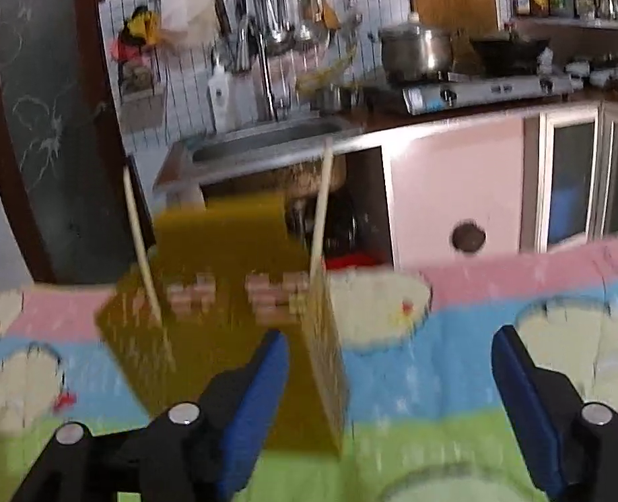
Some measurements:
Input: how far away is pixel (531, 249) from pixel (320, 36)
I need it in meters. No need to be exact. Return JSON.
Output: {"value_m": 1.1}
Input: Which object lies further away from the lens, pixel (229, 182) or pixel (320, 36)? Return JSON.
Output: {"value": "pixel (320, 36)"}
Input: Who's closer to the camera, pixel (297, 283) or pixel (64, 63)? Return JSON.
Output: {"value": "pixel (297, 283)"}
Input: Let me know whether pixel (45, 92) is farther from the camera than 2.6 m. Return JSON.
Output: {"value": false}
Input: How far are pixel (229, 182) and pixel (562, 5) from each other? I need it in meters. No need to be exact. Return JSON.
Output: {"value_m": 1.6}
Input: Pixel (562, 5) — depth? I need it in meters. No need to be exact. Return JSON.
Output: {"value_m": 1.3}
